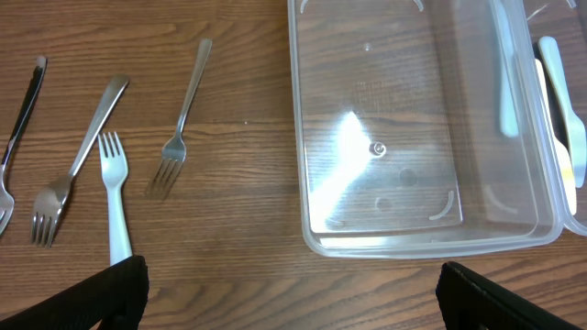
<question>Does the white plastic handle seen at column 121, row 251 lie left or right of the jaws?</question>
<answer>Left</answer>
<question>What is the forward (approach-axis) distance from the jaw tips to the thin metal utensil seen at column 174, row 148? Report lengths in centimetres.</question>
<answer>Approximately 21.1 cm</answer>
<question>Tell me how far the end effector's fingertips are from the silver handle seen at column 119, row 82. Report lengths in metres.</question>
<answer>Approximately 0.314 m</answer>
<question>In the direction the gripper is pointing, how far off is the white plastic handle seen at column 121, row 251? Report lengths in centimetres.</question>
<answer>Approximately 14.3 cm</answer>
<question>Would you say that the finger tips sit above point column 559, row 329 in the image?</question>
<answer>Yes</answer>
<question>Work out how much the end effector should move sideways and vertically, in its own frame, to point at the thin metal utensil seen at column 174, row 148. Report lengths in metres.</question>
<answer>0.122 m to the left, 0.045 m down</answer>
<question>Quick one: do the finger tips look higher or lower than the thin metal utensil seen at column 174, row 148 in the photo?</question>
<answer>Lower</answer>
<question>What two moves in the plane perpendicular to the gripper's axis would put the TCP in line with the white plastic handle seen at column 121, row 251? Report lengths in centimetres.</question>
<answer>16.2 cm to the left, 12.3 cm down</answer>
